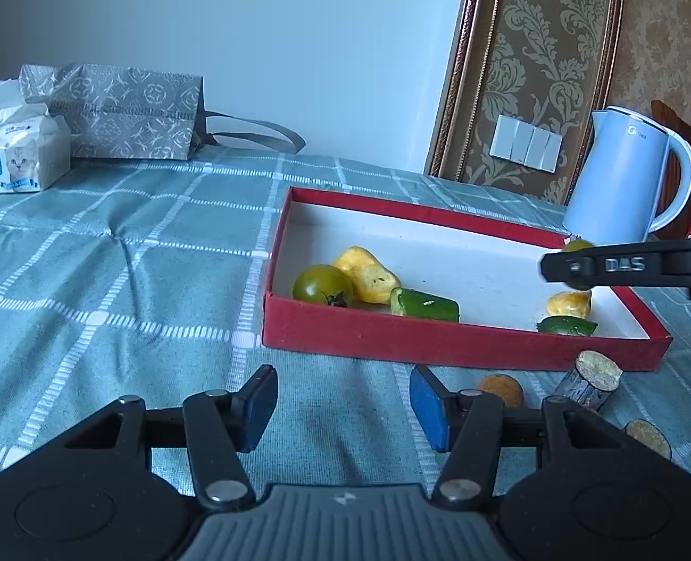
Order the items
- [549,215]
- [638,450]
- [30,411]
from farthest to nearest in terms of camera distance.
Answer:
1. [549,215]
2. [30,411]
3. [638,450]

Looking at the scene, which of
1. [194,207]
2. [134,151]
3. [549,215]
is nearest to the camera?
[194,207]

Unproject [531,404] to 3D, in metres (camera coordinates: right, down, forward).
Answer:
(0.108, 0.072, 0.206)

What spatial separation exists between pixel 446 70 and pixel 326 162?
30.5 centimetres

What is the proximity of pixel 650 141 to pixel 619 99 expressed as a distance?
18.08 inches

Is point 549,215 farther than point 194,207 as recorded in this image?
Yes

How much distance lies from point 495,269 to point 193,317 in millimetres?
266

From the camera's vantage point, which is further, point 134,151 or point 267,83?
point 267,83

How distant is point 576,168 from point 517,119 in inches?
8.02

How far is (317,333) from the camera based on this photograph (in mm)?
205

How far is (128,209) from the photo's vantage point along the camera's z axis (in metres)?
0.333

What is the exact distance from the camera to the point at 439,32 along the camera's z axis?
64.3 centimetres

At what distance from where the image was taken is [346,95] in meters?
0.697

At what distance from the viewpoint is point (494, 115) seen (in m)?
0.710

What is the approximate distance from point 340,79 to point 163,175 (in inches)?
16.39

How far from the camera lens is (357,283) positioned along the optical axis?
0.794 feet

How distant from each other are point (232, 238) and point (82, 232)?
0.133 m

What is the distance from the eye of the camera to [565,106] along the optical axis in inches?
28.11

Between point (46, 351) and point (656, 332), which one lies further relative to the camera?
point (656, 332)

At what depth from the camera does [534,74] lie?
675mm

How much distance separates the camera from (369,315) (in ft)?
0.654

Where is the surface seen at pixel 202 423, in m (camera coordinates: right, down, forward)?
(-0.032, 0.032, 0.081)

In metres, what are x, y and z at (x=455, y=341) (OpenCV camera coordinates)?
(0.060, 0.033, 0.211)
